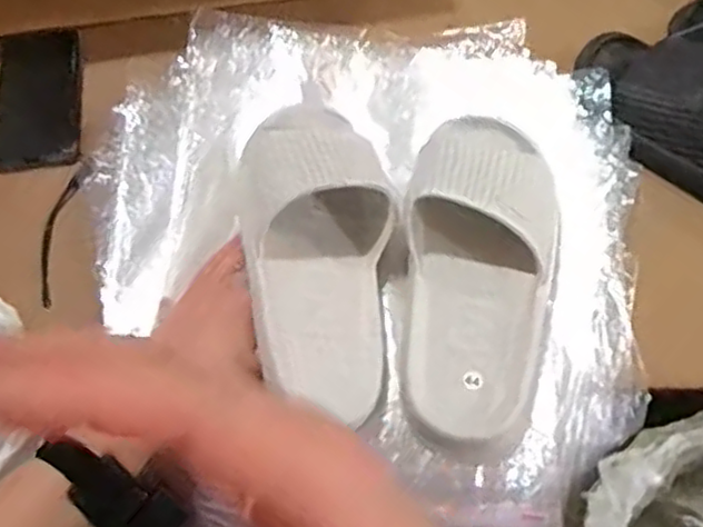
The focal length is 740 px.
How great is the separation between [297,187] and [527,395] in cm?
21.5

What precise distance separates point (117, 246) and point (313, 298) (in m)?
0.179

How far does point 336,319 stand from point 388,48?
275mm

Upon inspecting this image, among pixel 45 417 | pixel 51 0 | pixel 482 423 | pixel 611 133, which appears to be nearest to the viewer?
pixel 45 417

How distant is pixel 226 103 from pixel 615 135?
0.324 metres

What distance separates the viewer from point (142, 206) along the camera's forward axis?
607 millimetres

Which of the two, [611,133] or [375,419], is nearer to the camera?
[375,419]

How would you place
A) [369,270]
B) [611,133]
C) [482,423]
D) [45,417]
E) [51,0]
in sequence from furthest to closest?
[51,0] > [611,133] > [369,270] > [482,423] > [45,417]

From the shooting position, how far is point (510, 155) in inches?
22.72

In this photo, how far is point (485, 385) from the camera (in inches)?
20.20

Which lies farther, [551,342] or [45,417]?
[551,342]

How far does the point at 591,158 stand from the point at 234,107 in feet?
0.981

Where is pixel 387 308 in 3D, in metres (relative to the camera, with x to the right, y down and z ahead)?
(0.027, 0.034, 0.557)

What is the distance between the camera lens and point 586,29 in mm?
783

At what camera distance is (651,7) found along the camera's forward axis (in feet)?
2.579

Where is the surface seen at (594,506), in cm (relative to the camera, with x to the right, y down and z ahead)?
(16.9, 16.9, 52.0)

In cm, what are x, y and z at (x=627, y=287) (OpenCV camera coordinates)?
(21.4, 1.9, 58.0)

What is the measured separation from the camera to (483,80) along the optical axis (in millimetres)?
649

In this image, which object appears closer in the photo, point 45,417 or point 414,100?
point 45,417

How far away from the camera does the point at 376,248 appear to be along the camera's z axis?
55.4cm

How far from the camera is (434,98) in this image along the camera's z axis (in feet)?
2.121

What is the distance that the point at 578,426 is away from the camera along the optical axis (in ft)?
1.771

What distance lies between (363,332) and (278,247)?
0.087m
